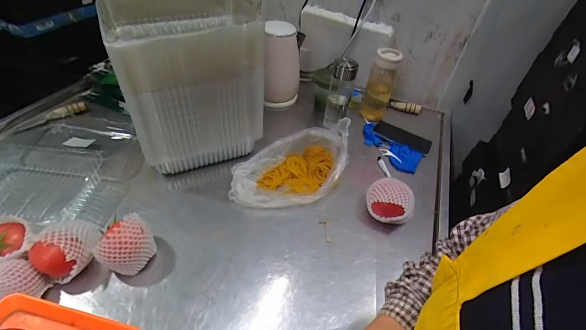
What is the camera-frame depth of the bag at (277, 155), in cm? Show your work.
Opposite edges: (228, 191), (349, 157)
True size across the line of sight ≈ 28.8 cm
Size in pixels = √((349 - 228)² + (191 - 157)²) = 126 px
Focal length ≈ 310 px
Depth = focal length · true size / size in pixels = 310 · 28.8 / 126 = 70.9 cm
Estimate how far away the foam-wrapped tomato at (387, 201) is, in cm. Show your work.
Opposite edges: (365, 201), (414, 201)
True size across the line of sight ≈ 10.4 cm
Size in pixels = 414 - 365 = 49 px
Depth = focal length · true size / size in pixels = 310 · 10.4 / 49 = 65.8 cm
